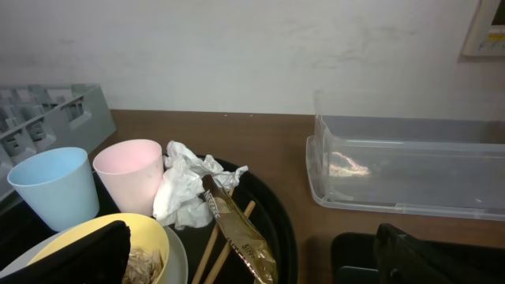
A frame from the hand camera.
If a robot told to pick up whichever of the pink cup at <129, 162> or the gold-brown wrapper is on the left grabbed the wrong one, which did it grab?
A: the pink cup B: the gold-brown wrapper
B: the gold-brown wrapper
Laying a cloth over one half of the frame, right or left, which half leaves the pink cup at <129, 162> uncovered?
A: right B: left
A: right
